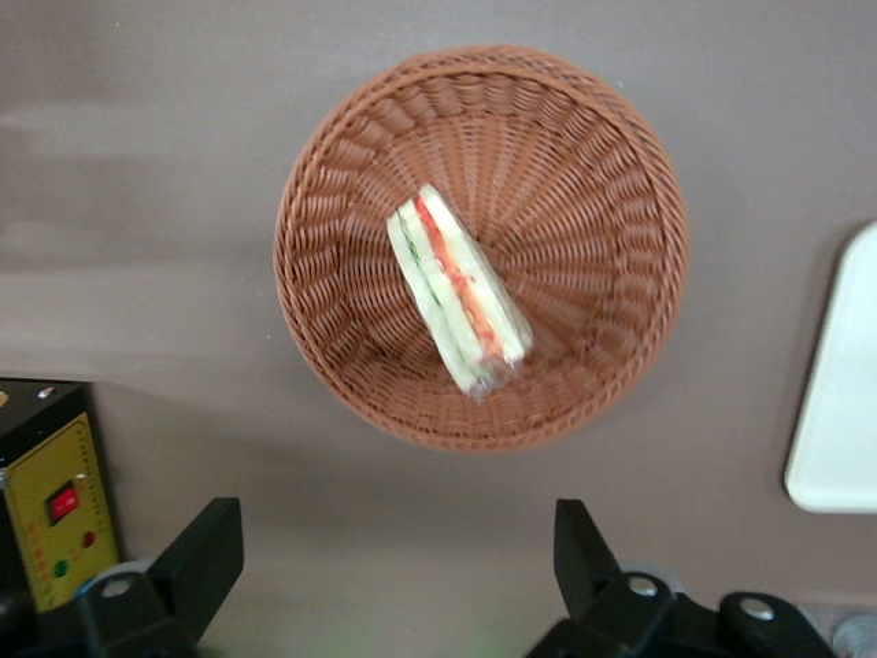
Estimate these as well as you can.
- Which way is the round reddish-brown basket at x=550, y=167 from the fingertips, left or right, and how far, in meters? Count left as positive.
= -0.093
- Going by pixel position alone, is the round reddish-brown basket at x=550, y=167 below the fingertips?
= no
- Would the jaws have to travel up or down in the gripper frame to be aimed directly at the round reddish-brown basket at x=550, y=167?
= up
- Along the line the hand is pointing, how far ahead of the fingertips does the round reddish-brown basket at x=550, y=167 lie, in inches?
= 9.9
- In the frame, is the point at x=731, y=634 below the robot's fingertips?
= yes
